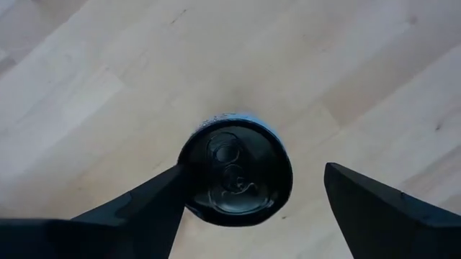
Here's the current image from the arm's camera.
Work out how the tool tip must move in its own frame to touch the blue-and-white can at x=234, y=169.
Answer: left 0.9 cm, up 0.1 cm, forward 0.2 cm
